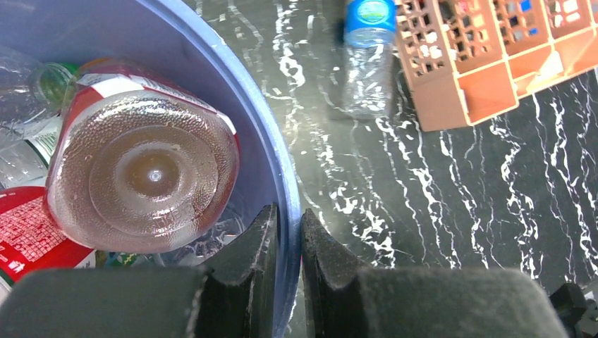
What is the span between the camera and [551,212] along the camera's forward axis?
529mm

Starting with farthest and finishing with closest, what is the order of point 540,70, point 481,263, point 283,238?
point 481,263 > point 540,70 > point 283,238

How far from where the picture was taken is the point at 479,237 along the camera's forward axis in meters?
0.493

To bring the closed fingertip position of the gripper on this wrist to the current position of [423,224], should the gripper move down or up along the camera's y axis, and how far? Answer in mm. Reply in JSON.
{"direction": "down", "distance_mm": 63}

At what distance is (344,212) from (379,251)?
0.082 m

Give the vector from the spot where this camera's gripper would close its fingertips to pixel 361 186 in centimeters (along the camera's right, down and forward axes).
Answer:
(9.9, 0.3, 29.0)

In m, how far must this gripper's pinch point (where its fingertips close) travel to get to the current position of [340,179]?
0.290

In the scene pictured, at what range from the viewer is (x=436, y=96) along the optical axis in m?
0.409

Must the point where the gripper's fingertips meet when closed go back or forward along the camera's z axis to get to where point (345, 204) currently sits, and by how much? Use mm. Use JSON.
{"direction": "forward", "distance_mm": 285}

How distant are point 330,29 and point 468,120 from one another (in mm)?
217

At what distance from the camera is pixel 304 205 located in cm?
42.0

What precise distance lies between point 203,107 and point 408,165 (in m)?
0.398

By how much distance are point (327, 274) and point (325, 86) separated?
1.250ft

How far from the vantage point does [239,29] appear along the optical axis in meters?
0.390

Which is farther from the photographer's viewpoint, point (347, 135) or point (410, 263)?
point (410, 263)

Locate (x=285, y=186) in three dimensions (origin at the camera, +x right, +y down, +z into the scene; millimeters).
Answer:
(-3, 6, 129)

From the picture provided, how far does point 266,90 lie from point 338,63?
0.109 metres

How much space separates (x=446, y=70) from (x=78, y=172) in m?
0.401

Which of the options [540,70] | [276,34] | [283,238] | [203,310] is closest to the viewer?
[203,310]

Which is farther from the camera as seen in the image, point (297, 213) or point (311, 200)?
point (311, 200)

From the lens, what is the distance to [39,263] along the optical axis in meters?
0.110

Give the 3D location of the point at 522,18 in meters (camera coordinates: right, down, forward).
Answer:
(0.325, -0.218, 0.428)

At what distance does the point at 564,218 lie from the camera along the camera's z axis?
53.6 centimetres

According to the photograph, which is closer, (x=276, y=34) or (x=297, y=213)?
(x=297, y=213)

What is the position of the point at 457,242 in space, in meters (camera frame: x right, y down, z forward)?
(0.261, 0.113, 0.483)

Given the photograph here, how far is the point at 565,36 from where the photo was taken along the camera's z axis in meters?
0.416

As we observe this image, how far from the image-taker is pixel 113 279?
33 mm
